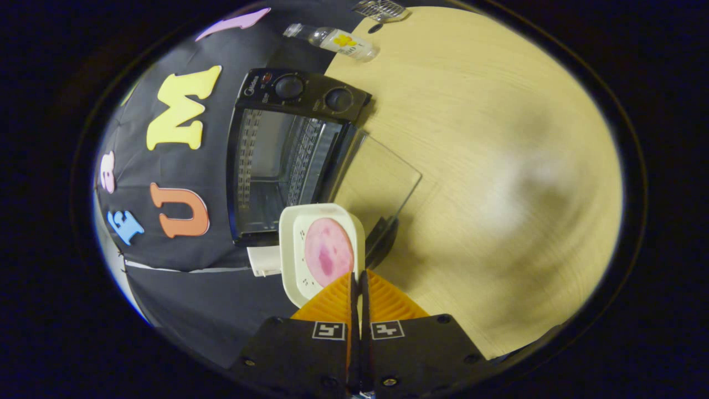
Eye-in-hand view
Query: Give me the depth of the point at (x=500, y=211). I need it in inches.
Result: Depth: 4.8 in.
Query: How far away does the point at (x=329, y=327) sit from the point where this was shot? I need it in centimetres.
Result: It's roughly 6.0 cm from the lens.
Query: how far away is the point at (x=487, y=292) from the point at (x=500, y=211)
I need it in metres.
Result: Looks like 0.095 m.
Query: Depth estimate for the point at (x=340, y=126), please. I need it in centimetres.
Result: Depth: 25.3 cm.
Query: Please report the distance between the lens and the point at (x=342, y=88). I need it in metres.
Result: 0.197 m, roughly.
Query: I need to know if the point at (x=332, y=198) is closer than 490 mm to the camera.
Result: Yep
